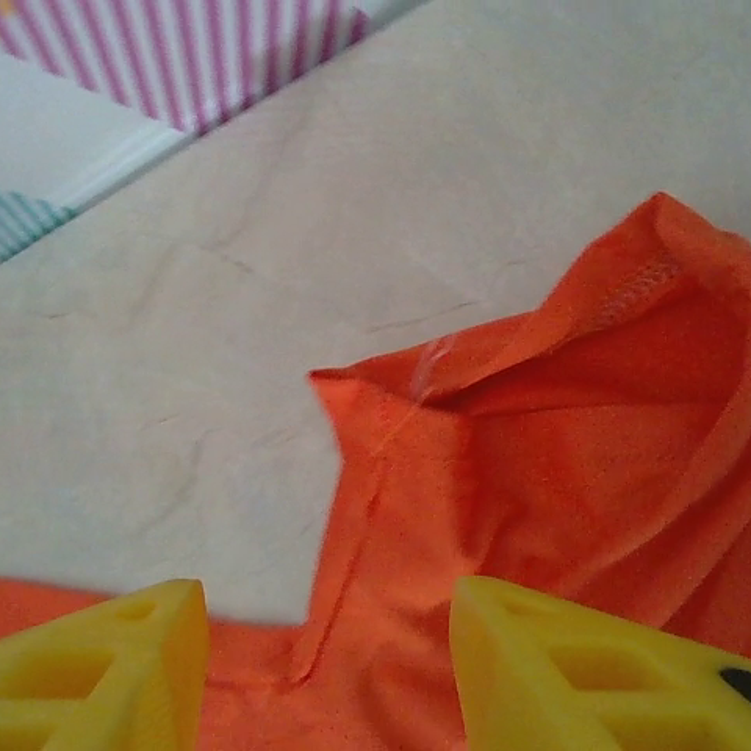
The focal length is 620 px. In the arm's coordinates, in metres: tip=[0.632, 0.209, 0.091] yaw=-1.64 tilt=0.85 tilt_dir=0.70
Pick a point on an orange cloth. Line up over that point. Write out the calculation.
Orange cloth: pixel (610, 449)
Where the gripper would land: (504, 548)
Offset right in the image ≈ 0.024 m
Offset up in the image ≈ 0.023 m
Image right, in the arm's axes = (cos(yaw), sin(yaw)) = (cos(-1.64), sin(-1.64)) = (-0.069, -0.998)
Image up, in the arm's axes = (-sin(yaw), cos(yaw)) = (0.998, -0.069)
Move = offset right · image right + offset up · image up = 0.024 · (-0.069, -0.998) + 0.023 · (0.998, -0.069) = (0.021, -0.026) m
New position = tip + move = (0.632, 0.209) + (0.021, -0.026) = (0.653, 0.183) m
Length of the move = √(0.021² + (-0.026)²) = 0.033 m
Already lined up (within 0.02 m)? 0.033 ≥ 0.02, so no
